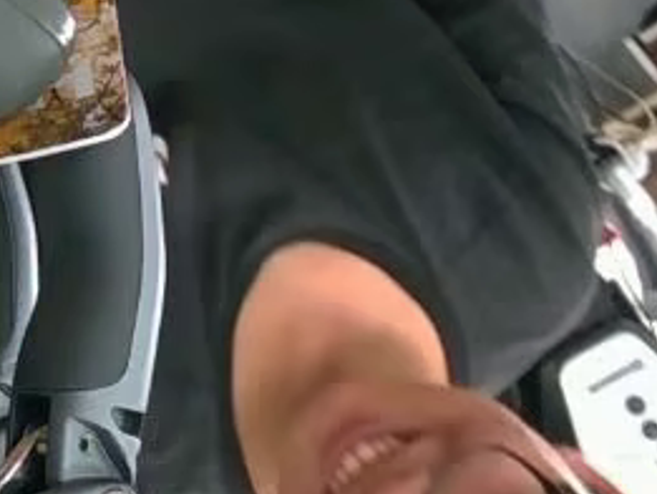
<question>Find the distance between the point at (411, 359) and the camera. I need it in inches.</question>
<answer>Maybe 26.7 inches.</answer>
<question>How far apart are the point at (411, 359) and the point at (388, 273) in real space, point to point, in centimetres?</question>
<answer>8.0 centimetres or so.</answer>
